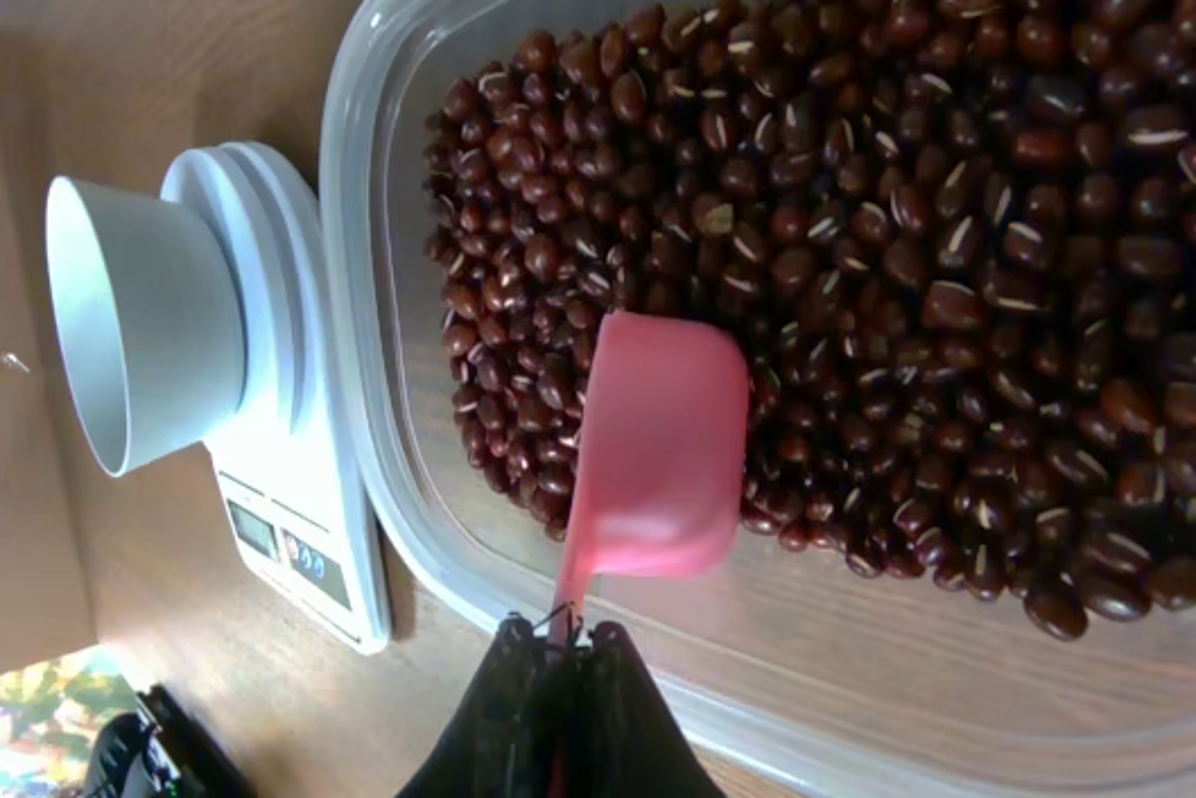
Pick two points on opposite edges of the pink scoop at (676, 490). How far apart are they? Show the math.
True span: about 2.6 cm
Endpoints: (578, 475), (739, 500)
Span in pixels = sqrt((739 - 578)^2 + (500 - 475)^2) = 163 px
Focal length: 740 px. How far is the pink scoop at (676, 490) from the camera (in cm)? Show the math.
Depth = focal length * true span / span in pixels = 740 * 2.6 / 163 = 11.8 cm
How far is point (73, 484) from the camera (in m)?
0.932
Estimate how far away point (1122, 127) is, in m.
0.086
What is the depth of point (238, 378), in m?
0.297
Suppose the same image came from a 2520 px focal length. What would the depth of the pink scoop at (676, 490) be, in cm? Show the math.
Depth = focal length * true span / span in pixels = 2520 * 2.6 / 163 = 40.2 cm
